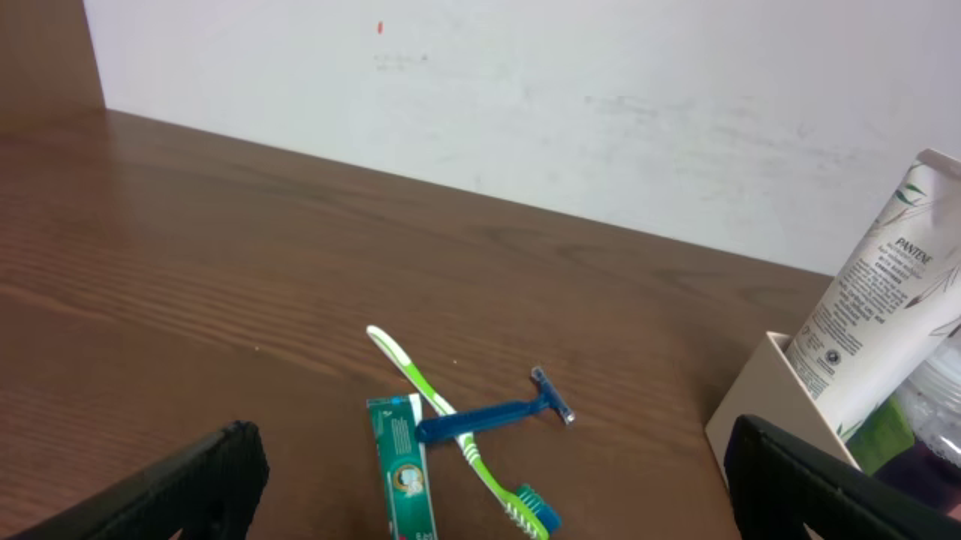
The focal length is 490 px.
- If the arm jogs its gripper a bit to the left in the camera image, does that move it toward or away from the white tube at (x=886, y=315)?
- Away from.
- A stop to keep the white tube at (x=886, y=315) from being shoved away by the gripper should go on which side of the white tube at (x=886, y=315), left or right, in the camera's view?
- Right.
